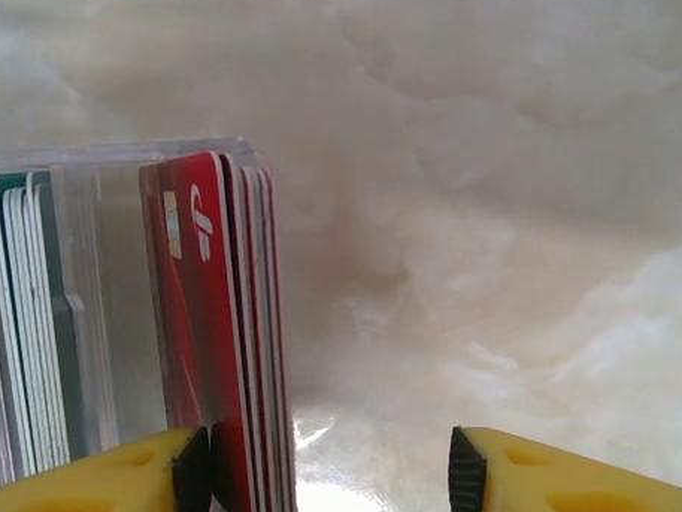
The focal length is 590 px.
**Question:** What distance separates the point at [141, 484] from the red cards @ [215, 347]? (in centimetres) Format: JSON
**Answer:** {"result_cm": 2.4}

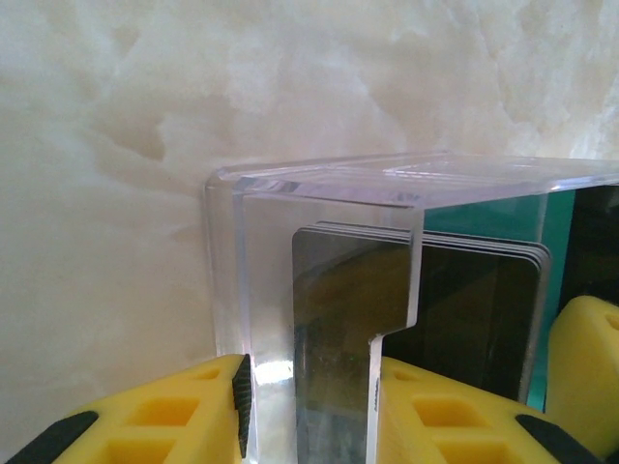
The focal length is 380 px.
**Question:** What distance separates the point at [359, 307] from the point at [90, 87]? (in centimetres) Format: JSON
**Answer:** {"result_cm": 7.1}

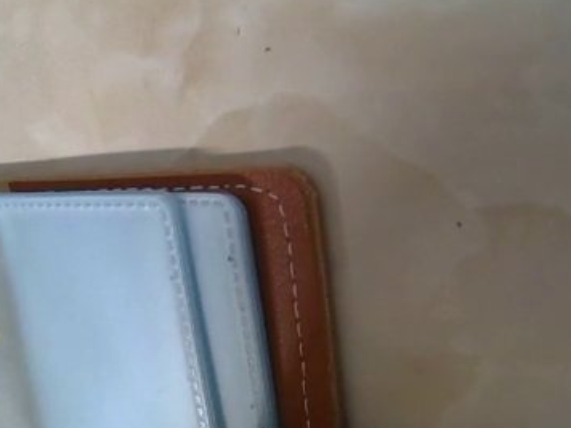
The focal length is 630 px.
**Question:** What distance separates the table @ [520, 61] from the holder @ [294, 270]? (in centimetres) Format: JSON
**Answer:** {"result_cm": 3.9}

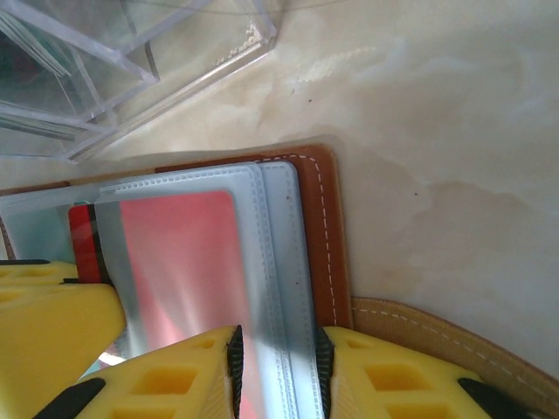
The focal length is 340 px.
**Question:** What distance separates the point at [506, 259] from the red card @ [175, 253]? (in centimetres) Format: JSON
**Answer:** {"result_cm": 8.3}

